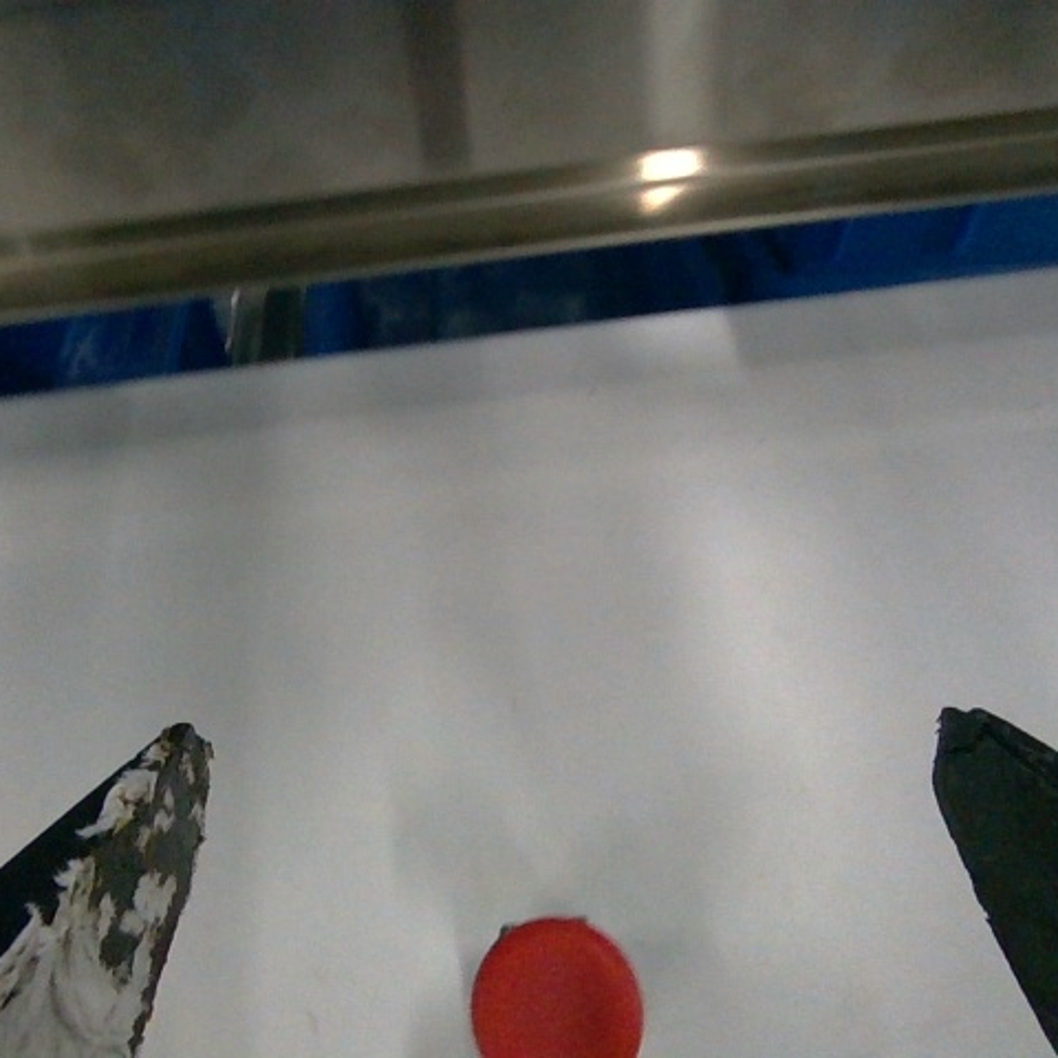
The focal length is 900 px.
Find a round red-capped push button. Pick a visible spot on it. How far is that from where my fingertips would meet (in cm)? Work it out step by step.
Where the fingertips would meet: at (577, 750), depth ≈ 10.0 cm
Round red-capped push button: at (554, 995), depth ≈ 19.3 cm
Ahead = object depth - fingertip depth = 19.3 - 10.0 = 9.3 cm
Right of the fingertips ≈ 0.3 cm
Down from the fingertips ≈ 7.5 cm
Total distance = √(ahead² + right² + down²) = √(9.3² + 0.3² + 7.5²) = 12.0 cm
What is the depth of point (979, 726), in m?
0.106
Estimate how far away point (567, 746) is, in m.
0.294
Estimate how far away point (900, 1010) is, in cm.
25.1
